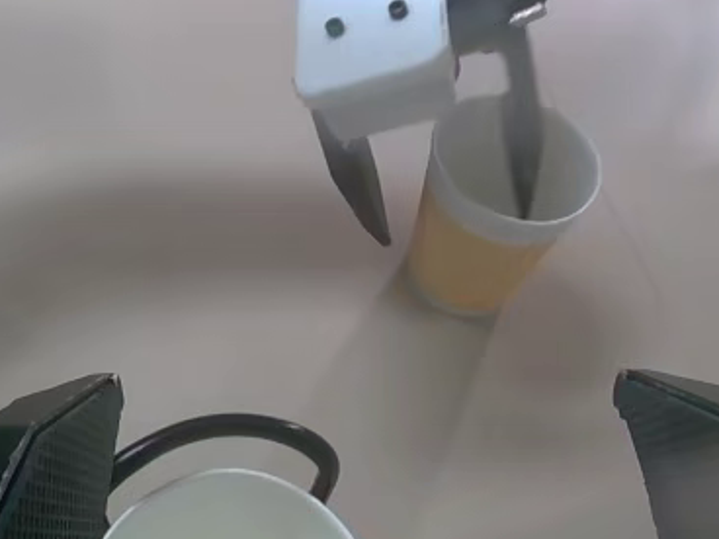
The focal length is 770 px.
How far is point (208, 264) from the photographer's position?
36.9 cm

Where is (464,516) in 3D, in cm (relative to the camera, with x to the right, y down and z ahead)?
(4.4, 10.5, 32.5)

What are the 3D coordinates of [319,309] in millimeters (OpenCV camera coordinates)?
(-19, 19, 368)

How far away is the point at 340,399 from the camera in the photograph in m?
0.344

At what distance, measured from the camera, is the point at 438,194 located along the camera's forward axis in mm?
320

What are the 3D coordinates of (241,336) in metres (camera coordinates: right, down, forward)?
(-0.055, 0.031, 0.352)

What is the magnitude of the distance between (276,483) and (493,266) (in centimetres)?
16.0

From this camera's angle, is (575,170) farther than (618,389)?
Yes

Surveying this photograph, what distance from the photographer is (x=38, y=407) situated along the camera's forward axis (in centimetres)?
8.1

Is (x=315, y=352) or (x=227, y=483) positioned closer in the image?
(x=227, y=483)

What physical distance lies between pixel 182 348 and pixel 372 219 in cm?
10.3

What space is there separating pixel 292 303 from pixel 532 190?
121 millimetres

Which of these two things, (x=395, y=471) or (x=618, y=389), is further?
(x=395, y=471)

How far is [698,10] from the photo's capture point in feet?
1.876

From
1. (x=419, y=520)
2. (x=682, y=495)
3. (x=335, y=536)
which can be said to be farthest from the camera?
(x=419, y=520)

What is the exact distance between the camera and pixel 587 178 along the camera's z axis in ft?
1.094

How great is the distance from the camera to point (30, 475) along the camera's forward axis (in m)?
0.068

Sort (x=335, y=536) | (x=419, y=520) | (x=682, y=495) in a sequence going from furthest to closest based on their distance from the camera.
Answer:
(x=419, y=520) > (x=335, y=536) > (x=682, y=495)

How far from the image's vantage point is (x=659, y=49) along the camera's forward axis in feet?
1.759

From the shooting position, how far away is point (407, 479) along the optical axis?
329mm

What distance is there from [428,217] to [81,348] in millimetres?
163

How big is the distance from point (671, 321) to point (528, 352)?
8.4 cm

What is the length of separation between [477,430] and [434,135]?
0.132m
